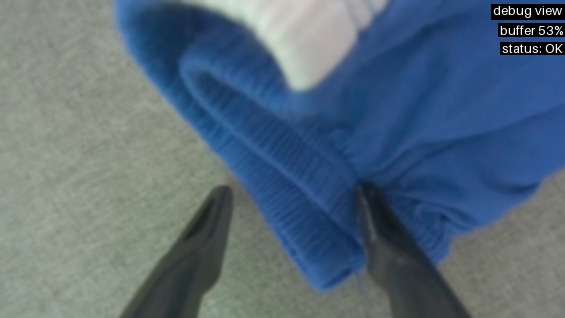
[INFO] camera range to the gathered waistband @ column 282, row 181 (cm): 9.9
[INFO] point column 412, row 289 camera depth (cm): 6.5
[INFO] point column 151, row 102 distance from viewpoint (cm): 11.8
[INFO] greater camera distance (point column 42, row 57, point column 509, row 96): point column 42, row 57
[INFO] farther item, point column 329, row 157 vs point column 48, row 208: point column 48, row 208
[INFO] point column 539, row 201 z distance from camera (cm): 10.3
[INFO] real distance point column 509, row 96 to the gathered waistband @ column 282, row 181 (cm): 7.6
